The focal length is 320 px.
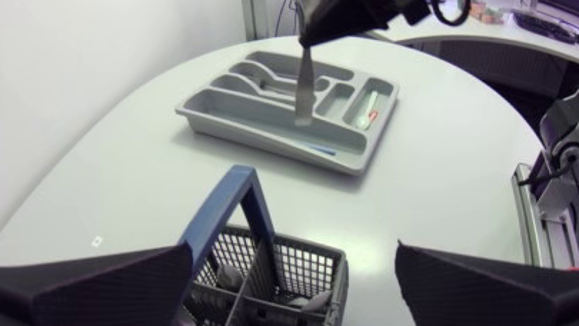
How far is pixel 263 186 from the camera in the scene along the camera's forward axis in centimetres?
49.2

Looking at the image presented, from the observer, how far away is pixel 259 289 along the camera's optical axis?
0.922 feet

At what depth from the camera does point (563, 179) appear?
0.320m

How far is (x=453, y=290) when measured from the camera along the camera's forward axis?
6.9 centimetres

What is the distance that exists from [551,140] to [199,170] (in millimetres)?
540

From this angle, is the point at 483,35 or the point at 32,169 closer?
the point at 32,169

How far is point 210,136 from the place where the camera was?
0.599 meters

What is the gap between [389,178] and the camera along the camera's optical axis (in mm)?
487

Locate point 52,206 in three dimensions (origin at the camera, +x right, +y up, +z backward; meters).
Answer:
(-0.444, -0.079, -0.485)

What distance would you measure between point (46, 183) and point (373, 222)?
0.630 metres

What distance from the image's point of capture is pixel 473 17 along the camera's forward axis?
1149 millimetres

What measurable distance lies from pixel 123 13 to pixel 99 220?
1.835 feet

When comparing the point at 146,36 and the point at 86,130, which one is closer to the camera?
the point at 86,130

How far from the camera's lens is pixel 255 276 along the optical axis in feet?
0.869

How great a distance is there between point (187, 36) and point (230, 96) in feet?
1.761

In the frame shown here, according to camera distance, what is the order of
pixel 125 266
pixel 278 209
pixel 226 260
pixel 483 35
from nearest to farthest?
pixel 125 266 → pixel 226 260 → pixel 278 209 → pixel 483 35

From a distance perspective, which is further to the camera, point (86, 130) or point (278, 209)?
point (86, 130)

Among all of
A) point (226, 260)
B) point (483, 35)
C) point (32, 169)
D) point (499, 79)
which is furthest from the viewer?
point (499, 79)

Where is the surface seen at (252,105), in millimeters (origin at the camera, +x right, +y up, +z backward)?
(-69, 107, -592)

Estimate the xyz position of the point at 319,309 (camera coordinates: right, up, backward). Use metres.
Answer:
(0.023, -0.115, -0.236)

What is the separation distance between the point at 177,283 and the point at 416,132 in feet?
1.826

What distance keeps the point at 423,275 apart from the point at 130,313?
0.079 meters

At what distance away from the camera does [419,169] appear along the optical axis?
495 mm
